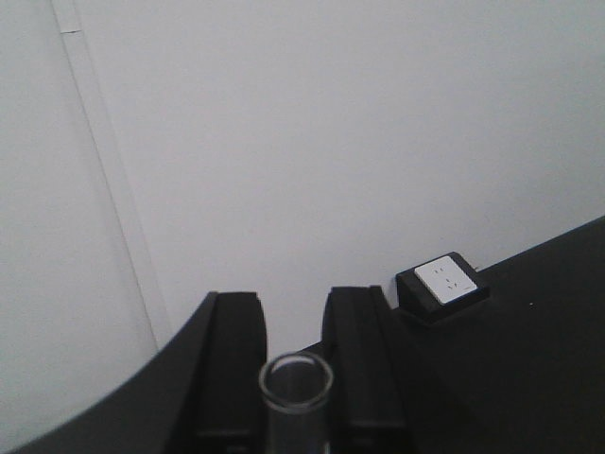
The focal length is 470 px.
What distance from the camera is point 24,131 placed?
596mm

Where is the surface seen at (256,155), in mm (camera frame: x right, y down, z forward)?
(-59, -80, 737)

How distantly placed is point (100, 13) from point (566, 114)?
3.121ft

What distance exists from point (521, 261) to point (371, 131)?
469mm

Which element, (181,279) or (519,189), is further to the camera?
(519,189)

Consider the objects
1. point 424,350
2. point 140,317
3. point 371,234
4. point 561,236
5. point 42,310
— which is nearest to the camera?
point 42,310

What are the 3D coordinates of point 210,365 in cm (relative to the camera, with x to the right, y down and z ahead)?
(-1.8, 3.4, 9.9)

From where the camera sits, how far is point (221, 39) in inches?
26.98

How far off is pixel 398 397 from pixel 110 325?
0.676 m

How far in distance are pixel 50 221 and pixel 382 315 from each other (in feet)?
2.025

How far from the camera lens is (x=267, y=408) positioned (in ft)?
0.294

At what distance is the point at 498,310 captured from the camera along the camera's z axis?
0.846m

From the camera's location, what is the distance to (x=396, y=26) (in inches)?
31.91

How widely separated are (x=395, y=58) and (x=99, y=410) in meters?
0.826

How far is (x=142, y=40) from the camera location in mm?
639

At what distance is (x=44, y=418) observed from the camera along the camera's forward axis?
2.185 ft

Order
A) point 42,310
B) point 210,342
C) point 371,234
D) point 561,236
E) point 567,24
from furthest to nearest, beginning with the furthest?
point 561,236
point 567,24
point 371,234
point 42,310
point 210,342

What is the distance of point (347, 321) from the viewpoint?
0.112m

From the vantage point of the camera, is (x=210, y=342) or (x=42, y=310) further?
(x=42, y=310)

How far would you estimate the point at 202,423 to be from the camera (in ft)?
0.273

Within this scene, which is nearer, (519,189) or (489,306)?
(489,306)

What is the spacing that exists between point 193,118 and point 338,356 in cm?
62.7

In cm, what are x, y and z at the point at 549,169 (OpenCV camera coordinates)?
(56.6, -8.1, 104.1)
